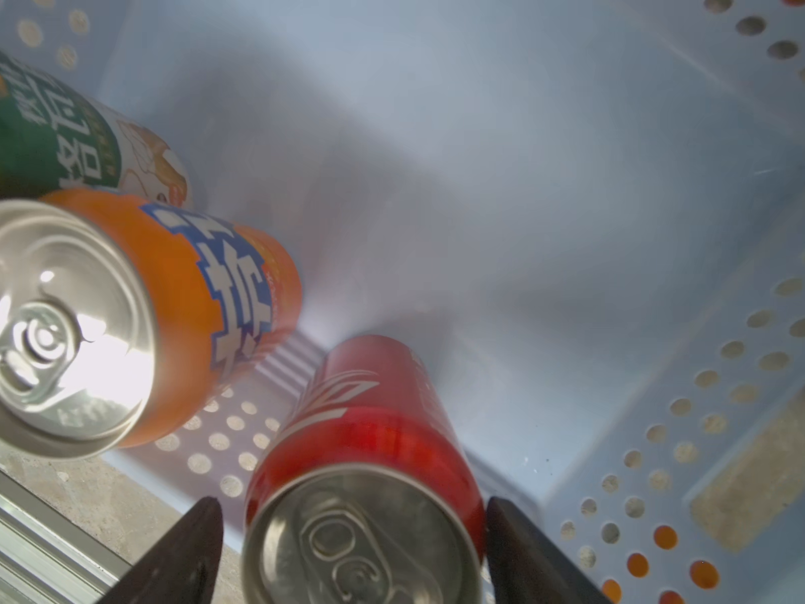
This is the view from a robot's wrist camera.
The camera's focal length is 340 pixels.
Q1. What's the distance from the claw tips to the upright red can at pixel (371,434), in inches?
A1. about 1.2 in

